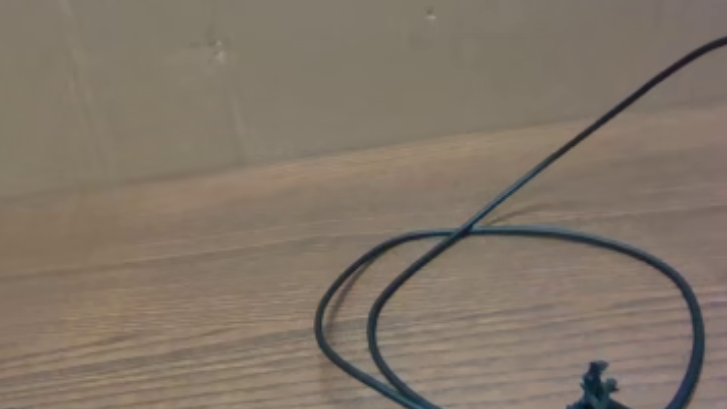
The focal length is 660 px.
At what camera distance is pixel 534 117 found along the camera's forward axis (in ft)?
2.036

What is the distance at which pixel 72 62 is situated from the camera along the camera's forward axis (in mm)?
606

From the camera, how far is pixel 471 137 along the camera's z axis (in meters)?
0.619

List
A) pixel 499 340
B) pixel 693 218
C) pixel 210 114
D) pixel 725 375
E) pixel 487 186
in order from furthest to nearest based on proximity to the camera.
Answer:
pixel 210 114 > pixel 487 186 > pixel 693 218 > pixel 499 340 > pixel 725 375

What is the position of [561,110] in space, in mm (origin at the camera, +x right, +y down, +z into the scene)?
(170, -83, 617)

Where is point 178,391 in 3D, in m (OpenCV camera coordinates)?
(-0.108, 0.109, 0.376)

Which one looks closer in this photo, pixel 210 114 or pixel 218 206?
pixel 218 206

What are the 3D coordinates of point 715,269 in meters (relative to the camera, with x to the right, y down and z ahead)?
(0.194, 0.036, 0.410)

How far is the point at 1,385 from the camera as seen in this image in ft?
1.309

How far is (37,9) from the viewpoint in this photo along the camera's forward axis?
582 millimetres

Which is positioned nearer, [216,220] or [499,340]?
[499,340]

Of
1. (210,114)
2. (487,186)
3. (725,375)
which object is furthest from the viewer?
(210,114)

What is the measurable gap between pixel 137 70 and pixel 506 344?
42.6cm

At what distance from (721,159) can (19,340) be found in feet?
1.700

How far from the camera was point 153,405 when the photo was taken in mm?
366

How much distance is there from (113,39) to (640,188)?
46.1 centimetres

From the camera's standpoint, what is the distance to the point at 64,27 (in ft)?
1.936

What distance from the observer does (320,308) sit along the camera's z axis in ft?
1.388

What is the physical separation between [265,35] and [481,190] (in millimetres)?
235

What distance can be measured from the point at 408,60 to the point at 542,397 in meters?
0.344

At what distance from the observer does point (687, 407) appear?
0.327m

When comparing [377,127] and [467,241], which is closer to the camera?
[467,241]

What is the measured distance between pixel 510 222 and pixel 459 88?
17.2 cm
